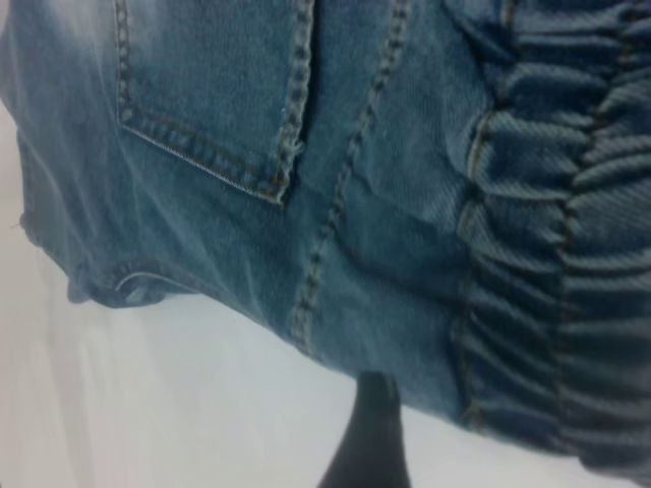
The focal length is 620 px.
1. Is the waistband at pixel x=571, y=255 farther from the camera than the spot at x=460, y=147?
Nope
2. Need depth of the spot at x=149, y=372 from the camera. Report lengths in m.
0.392
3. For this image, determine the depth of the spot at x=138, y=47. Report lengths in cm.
27.6
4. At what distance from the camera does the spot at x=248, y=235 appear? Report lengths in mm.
232
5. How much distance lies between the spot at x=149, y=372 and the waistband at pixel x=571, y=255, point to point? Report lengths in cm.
32.6
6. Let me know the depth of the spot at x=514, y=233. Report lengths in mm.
125
